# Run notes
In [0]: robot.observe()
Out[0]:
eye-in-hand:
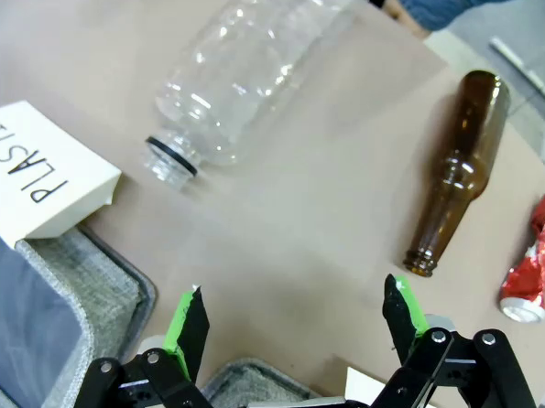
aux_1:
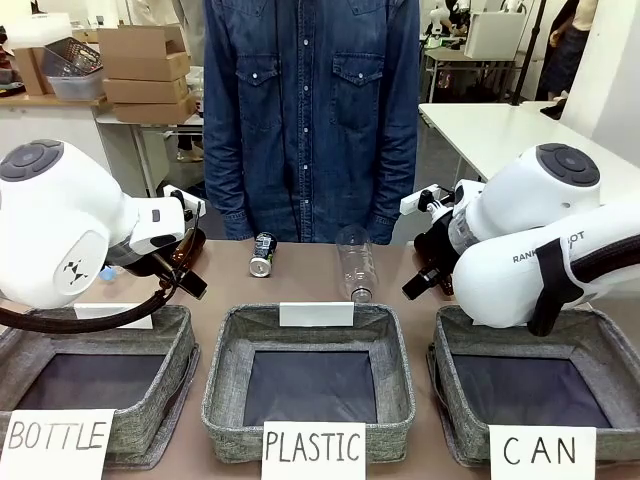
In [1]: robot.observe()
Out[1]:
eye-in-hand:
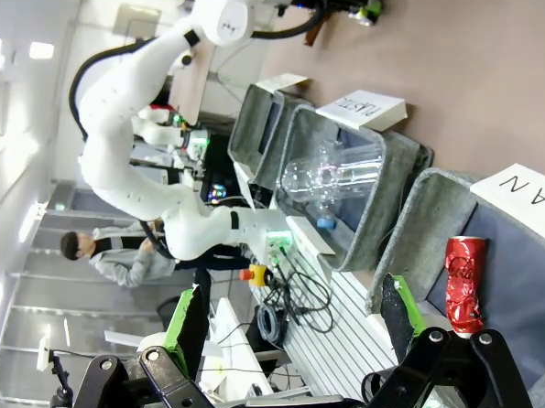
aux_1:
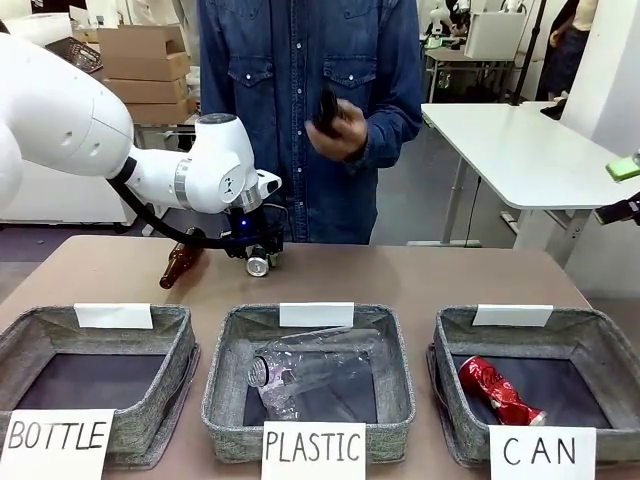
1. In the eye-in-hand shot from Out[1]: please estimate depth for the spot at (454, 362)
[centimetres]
8.7 cm
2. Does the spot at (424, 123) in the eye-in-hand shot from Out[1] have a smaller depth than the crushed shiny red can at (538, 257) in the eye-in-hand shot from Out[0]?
Nope
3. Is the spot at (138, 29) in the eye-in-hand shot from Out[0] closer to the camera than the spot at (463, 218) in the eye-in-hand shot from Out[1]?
Yep
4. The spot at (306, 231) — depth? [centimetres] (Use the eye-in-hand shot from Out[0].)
24.7 cm
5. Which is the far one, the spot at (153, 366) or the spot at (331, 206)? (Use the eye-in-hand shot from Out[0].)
The spot at (331, 206)
